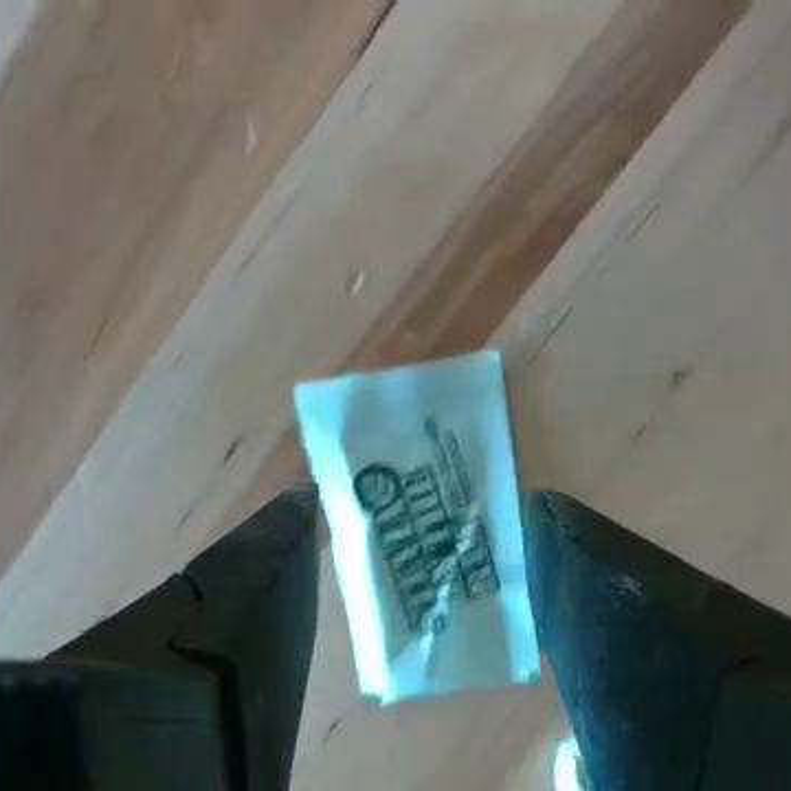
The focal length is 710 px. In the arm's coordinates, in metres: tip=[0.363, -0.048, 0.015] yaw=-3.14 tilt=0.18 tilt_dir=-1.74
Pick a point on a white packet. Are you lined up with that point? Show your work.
White packet: at (405, 429)
Spot straight below the gripper: (426, 500)
Error right in the image ≈ -0.004 m
Error up in the image ≈ 0.013 m
Image right, in the arm's axes = (cos(yaw), sin(yaw)) = (cos(-3.14), sin(-3.14)) = (-1.000, -0.002)
Image up, in the arm's axes = (-sin(yaw), cos(yaw)) = (0.002, -1.000)
Move = error right × image right + error up × image up = -0.004 × (-1.000, -0.002) + 0.013 × (0.002, -1.000) = (0.004, -0.013) m
Goal = tip + move = (0.363, -0.048) + (0.004, -0.013) = (0.367, -0.061) m
Length of the move = √(0.004² + (-0.013)²) = 0.014 m
Lined up (within 0.02 m)? 0.014 < 0.02, so yes
